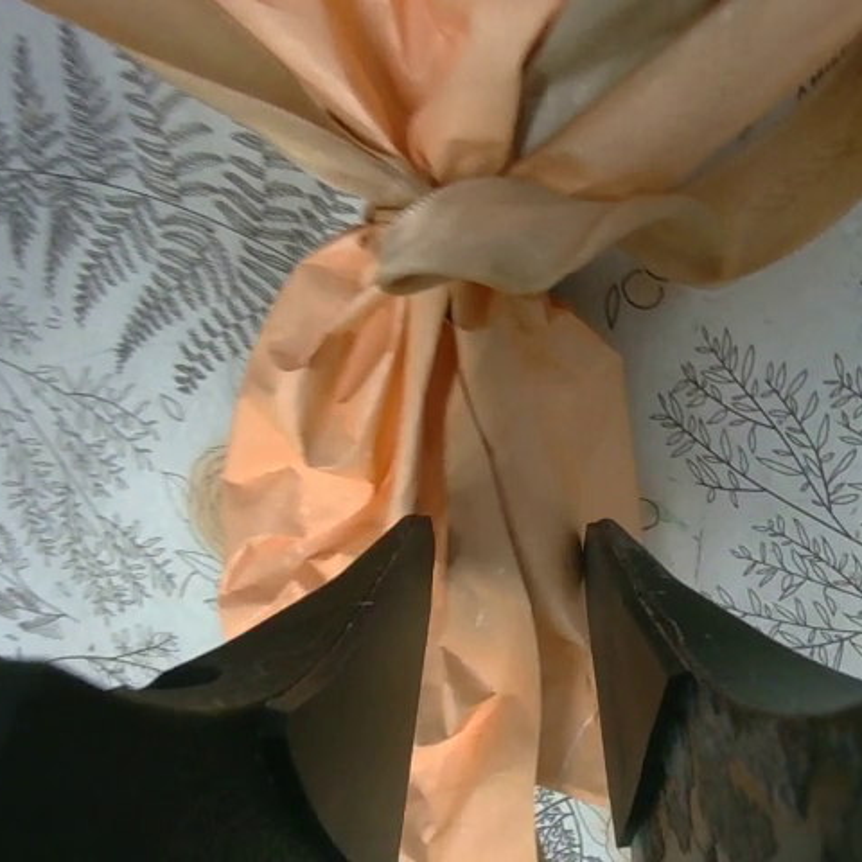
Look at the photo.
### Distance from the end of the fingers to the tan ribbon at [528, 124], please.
0.074m

